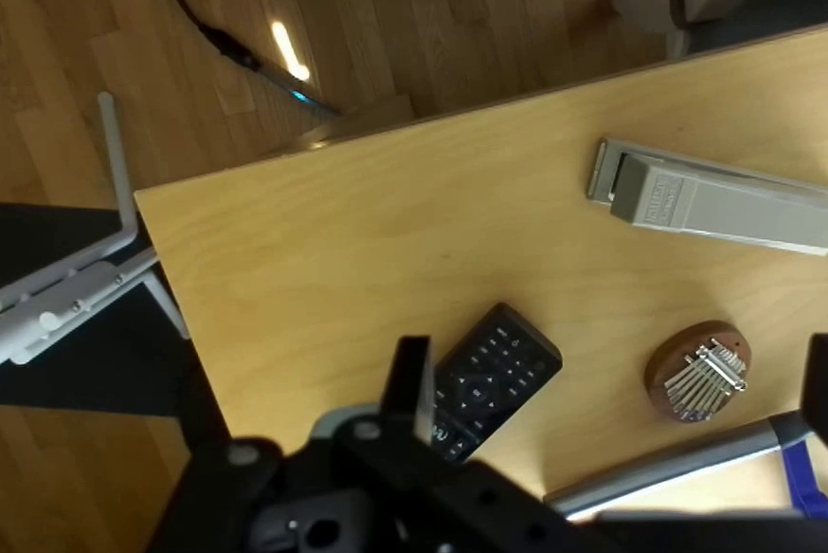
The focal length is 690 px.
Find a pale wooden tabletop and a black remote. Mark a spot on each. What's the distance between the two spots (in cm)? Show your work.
Pale wooden tabletop: pixel (334, 261), depth ≈ 42.8 cm
Black remote: pixel (500, 374), depth ≈ 42.2 cm
Difference across the image ≈ 12.3 cm
Depth difference = 42.8 - 42.2 = 0.6 cm
Straight-line distance = sqrt(difference across the image^2 + depth difference^2) = sqrt(12.3^2 + 0.6^2) = 12.3 cm
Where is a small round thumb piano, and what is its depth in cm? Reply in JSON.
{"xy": [699, 372], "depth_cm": 42.6}
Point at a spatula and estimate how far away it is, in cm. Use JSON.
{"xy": [675, 469], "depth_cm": 45.6}
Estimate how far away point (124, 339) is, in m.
1.30
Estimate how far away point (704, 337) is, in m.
0.42
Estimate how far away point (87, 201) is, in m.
1.20
